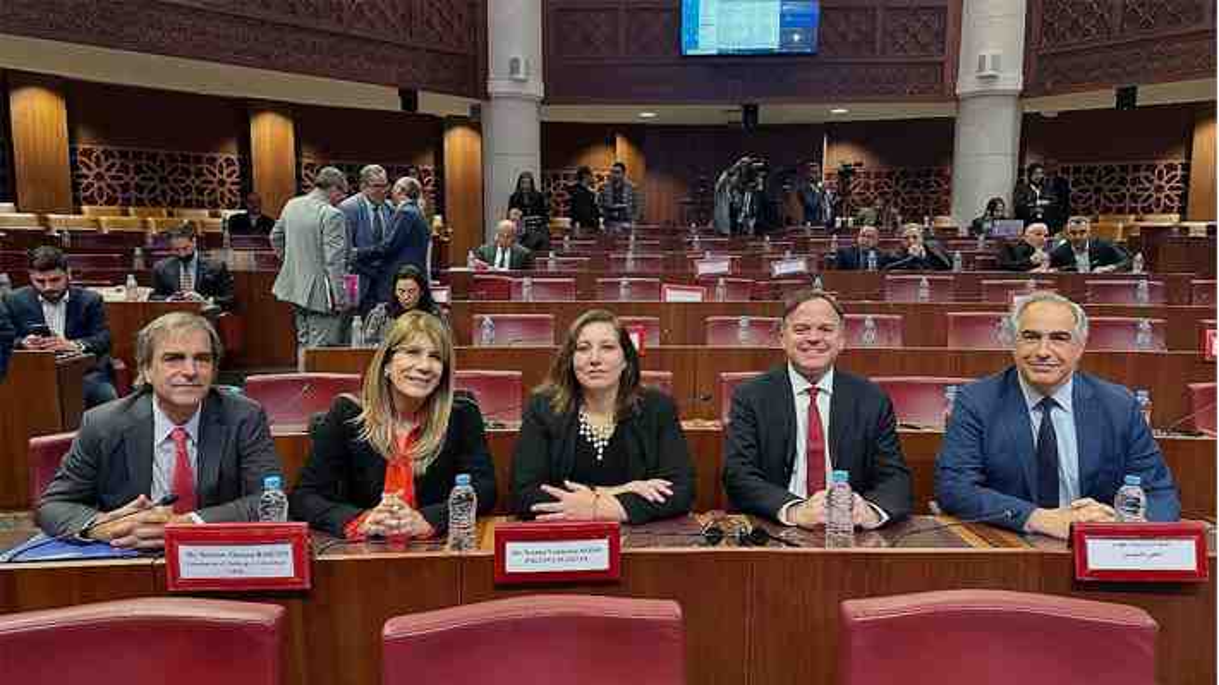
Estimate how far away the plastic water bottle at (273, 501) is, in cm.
202.5
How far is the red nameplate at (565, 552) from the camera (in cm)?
166.4
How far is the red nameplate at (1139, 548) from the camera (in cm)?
165.1
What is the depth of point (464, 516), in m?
1.886
